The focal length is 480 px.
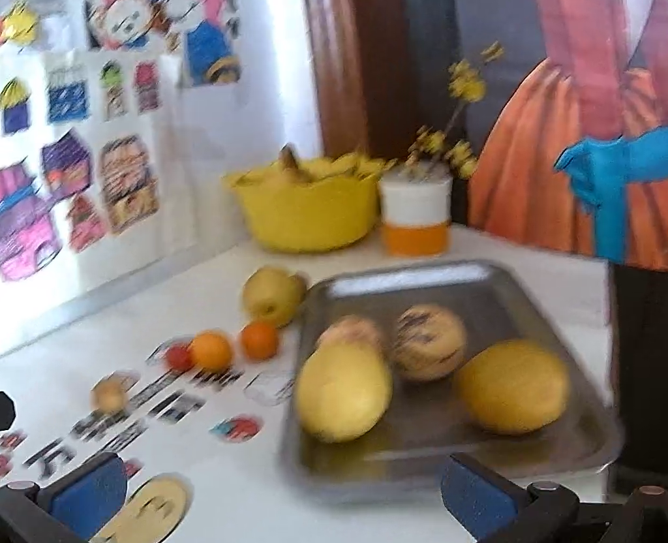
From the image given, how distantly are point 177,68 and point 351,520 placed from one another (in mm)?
534

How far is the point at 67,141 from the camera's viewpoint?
1.373ft

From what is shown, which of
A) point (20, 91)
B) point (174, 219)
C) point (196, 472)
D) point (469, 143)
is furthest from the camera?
point (469, 143)

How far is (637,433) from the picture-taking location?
0.842m

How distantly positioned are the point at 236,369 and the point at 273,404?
5.9 cm

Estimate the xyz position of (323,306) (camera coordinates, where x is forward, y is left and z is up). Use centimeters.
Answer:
(46.1, 0.9, -3.3)

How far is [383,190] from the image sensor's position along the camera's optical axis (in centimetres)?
55.6

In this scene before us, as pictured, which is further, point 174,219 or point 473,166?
point 174,219

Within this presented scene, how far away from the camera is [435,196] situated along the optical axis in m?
0.537

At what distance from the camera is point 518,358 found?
0.854ft

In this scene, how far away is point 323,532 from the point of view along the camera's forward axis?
21.4 cm

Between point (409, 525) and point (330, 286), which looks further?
point (330, 286)

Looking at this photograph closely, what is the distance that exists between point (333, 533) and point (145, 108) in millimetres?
486

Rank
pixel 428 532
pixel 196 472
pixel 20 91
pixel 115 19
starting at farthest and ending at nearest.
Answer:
pixel 115 19, pixel 20 91, pixel 196 472, pixel 428 532

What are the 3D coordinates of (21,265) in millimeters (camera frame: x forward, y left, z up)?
(392, 292, 15)

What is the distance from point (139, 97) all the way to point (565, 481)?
0.541 metres

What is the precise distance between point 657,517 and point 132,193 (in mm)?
538

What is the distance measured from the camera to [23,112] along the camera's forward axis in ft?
1.221

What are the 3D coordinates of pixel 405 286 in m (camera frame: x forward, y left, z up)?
(0.487, -0.072, -0.014)

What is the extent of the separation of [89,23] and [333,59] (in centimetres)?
34.8

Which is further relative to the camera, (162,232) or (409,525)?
(162,232)

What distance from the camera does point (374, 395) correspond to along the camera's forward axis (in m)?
0.268

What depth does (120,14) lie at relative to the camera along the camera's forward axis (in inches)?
18.08
